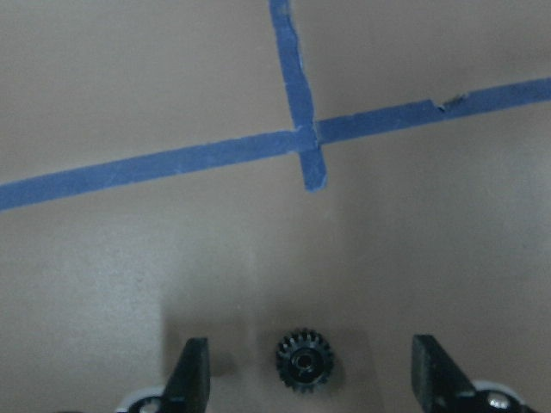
> Checking: how far is the small black bearing gear from my camera right now (inches)? Tell me briefly.
6.2 inches.
